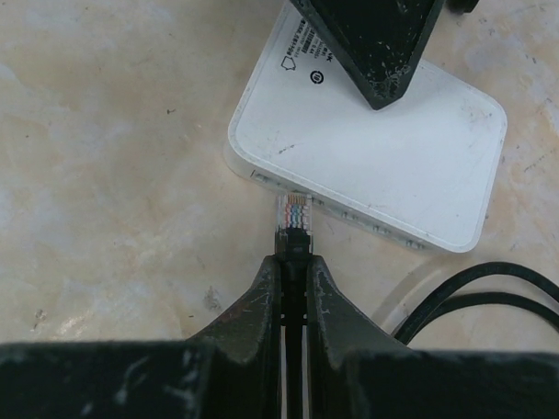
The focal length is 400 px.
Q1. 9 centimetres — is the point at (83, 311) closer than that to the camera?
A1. No.

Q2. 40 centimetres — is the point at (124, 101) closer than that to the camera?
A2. Yes.

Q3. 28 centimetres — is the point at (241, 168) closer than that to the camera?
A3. Yes.

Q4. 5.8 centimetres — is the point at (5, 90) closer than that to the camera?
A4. No.

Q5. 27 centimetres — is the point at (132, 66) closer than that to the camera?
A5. Yes.

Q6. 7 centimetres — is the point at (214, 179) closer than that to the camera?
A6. No.

